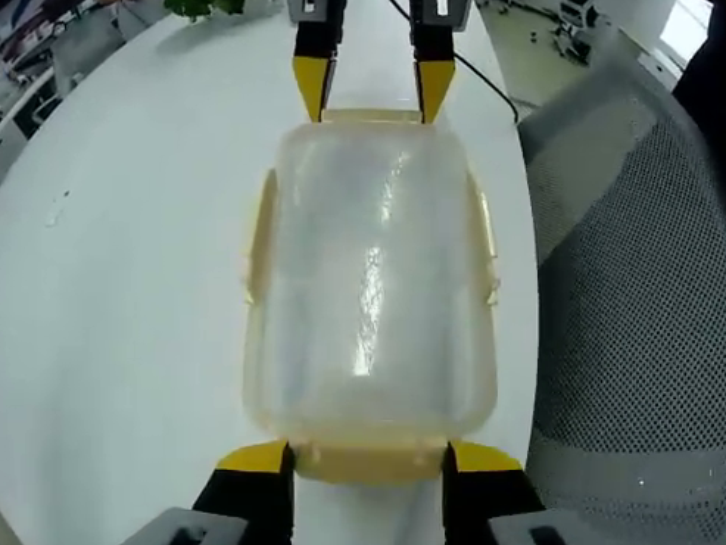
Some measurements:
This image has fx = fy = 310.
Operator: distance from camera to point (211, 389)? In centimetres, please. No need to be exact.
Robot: ~20 centimetres.
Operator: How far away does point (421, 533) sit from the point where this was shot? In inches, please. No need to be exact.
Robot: ~6 inches.
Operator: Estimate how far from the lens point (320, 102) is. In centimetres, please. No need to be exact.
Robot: ~17 centimetres.
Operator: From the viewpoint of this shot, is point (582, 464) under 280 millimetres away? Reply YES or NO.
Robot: YES.
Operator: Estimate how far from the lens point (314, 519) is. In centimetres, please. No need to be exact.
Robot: ~15 centimetres.
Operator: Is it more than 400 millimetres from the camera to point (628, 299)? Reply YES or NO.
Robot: NO.
